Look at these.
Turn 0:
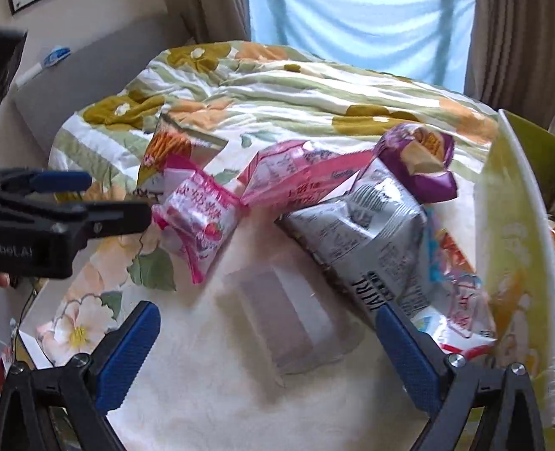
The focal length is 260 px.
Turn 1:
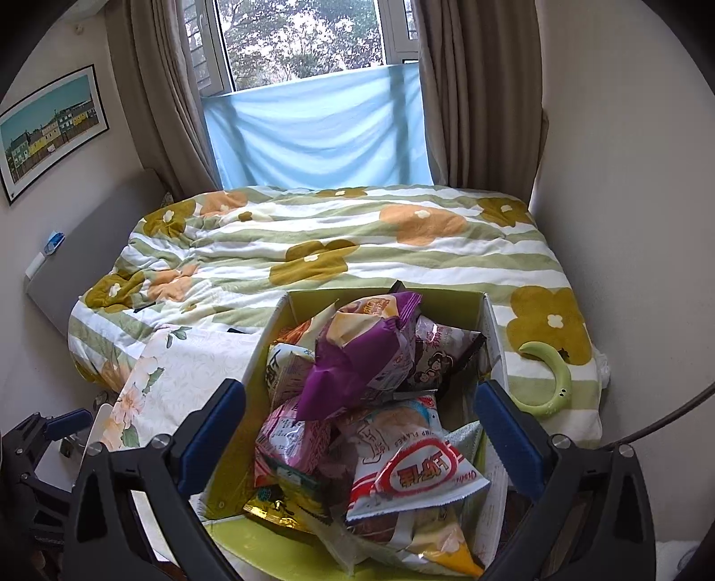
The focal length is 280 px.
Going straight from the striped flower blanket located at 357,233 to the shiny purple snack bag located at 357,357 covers 763mm.
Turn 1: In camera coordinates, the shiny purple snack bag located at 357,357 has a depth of 186mm.
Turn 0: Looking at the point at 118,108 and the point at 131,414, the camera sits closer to the point at 131,414.
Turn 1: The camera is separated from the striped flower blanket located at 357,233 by 897mm.
